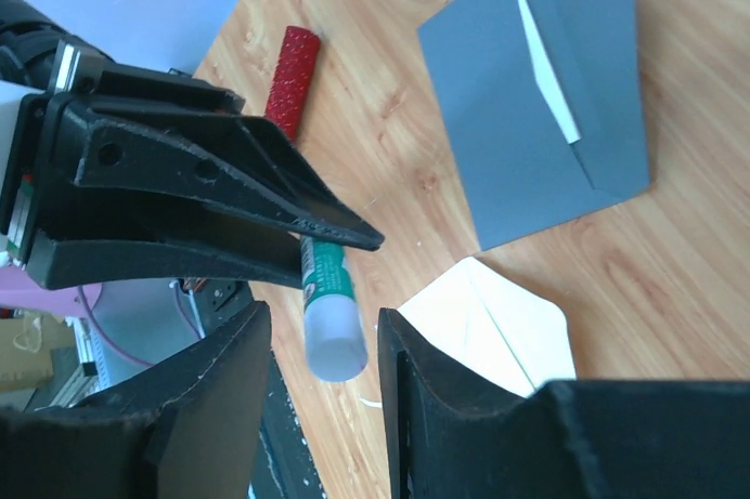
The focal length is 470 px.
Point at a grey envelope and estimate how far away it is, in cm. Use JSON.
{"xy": [539, 181], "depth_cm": 35.1}
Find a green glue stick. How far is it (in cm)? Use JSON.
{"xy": [334, 338], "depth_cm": 14.5}
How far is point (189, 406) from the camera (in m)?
0.07
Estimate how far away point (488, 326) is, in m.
0.37
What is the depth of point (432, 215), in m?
0.42
